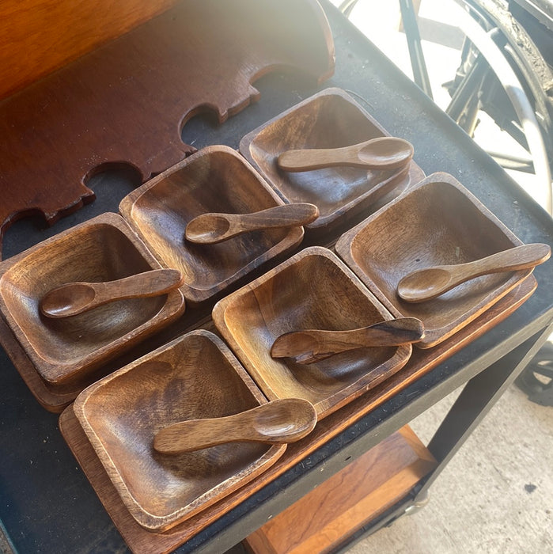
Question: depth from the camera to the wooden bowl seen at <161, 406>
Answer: 67.9 cm

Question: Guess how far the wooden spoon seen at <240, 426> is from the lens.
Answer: 62.9 cm

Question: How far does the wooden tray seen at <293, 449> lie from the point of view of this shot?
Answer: 65.0 cm

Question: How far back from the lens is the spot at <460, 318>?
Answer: 67.0 cm

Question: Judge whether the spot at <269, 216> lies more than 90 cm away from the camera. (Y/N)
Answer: N

